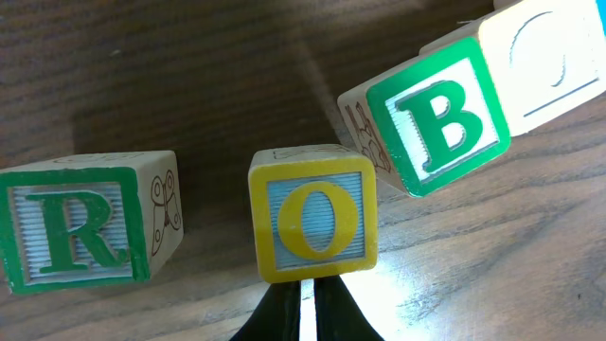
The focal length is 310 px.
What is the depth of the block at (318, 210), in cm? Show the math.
Real size ≈ 3.0 cm
Opposite edges: (253, 218), (376, 204)
Size in the image = √((376 - 253)² + (218 - 204)²) = 124 px
Depth = focal length × real size / size in the image = 310 × 3.0 / 124 = 7.5 cm
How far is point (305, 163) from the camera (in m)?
0.07
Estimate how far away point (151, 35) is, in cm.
8.9
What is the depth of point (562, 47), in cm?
7.5
